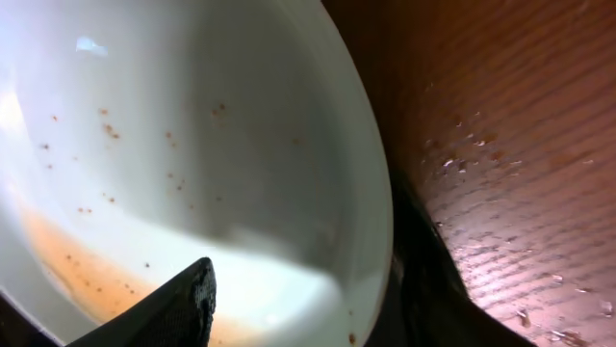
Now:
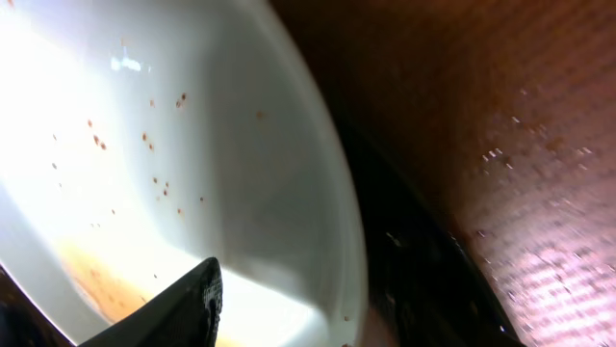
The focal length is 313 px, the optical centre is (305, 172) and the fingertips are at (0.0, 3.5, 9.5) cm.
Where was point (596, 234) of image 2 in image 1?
[521, 225]
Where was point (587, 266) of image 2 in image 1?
[514, 249]
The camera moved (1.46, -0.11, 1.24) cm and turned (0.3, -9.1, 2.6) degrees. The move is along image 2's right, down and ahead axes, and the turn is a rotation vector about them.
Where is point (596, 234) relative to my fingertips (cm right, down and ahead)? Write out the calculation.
Match in image 1: (521, 225)
Lens distortion: small
Without the rotation = (521, 225) rotated by (-0.3, 9.1, -2.6) degrees = (607, 222)
Shift in y = 222 − 234 = -12 px
Pixels from centre = 222 − 172 = 50 px
Depth = (focal length × move down − pixels from centre × move ahead) / shift = (313 × (-0.11) − 50 × 1.24) / (-12) = (-34.43 − 62) / (-12) = -96.43 / (-12) = 8.0 cm
Right of the camera = (x − centre x) × depth / focal length = (596 − 305) × 8.0 / 313 = 7.4 cm
Down from the camera = (y − centre y) × depth / focal length = (234 − 172) × 8.0 / 313 = 1.6 cm
Offset = (right, down, depth) − fingertips = (7.4, 1.6, 8.0) − (0.0, 3.5, 9.5) = (7.4, -1.9, -1.5) cm
Between the fingers? no
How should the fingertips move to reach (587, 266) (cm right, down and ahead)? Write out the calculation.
Match in image 1: (514, 249)
Lens distortion: small
Without the rotation = (514, 249) rotated by (-0.3, 9.1, -2.6) degrees = (600, 249)
Shift in y = 249 − 266 = -17 px
Pixels from centre = 249 − 172 = 77 px
Depth = (focal length × move down − pixels from centre × move ahead) / shift = (313 × (-0.11) − 77 × 1.24) / (-17) = (-34.43 − 95.48) / (-17) = -129.91 / (-17) = 7.6 cm
Right of the camera = (x − centre x) × depth / focal length = (587 − 305) × 7.6 / 313 = 6.8 cm
Down from the camera = (y − centre y) × depth / focal length = (266 − 172) × 7.6 / 313 = 2.3 cm
Offset = (right, down, depth) − fingertips = (6.8, 2.3, 7.6) − (0.0, 3.5, 9.5) = (6.8, -1.2, -1.9) cm
Between the fingers? no
